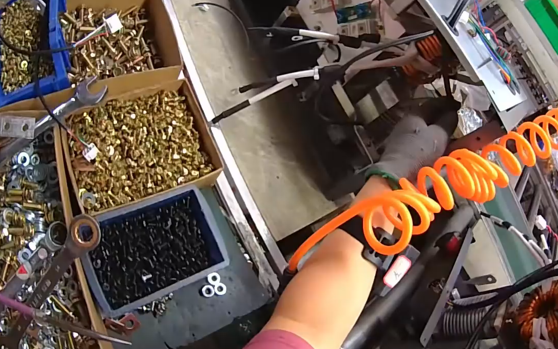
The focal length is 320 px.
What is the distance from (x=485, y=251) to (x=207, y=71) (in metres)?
0.800

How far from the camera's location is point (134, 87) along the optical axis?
0.348m

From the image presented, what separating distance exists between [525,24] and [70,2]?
91.8cm

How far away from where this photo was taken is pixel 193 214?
328 mm

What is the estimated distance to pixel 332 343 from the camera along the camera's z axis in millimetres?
272

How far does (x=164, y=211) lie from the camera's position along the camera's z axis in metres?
0.317

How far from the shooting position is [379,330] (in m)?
0.448

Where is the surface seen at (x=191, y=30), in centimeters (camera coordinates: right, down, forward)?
(-15.8, -24.4, 49.3)

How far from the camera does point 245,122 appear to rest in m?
0.478

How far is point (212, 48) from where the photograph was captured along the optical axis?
1.656 feet

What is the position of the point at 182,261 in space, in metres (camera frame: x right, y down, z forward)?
(-0.102, 0.090, 0.310)

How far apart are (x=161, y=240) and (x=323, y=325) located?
0.594 ft

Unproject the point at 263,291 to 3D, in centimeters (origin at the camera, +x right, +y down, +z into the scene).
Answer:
(-2.1, 13.9, 35.9)

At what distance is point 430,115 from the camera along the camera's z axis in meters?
0.328

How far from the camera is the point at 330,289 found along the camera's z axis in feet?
0.918

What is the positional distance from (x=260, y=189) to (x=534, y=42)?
71.7cm
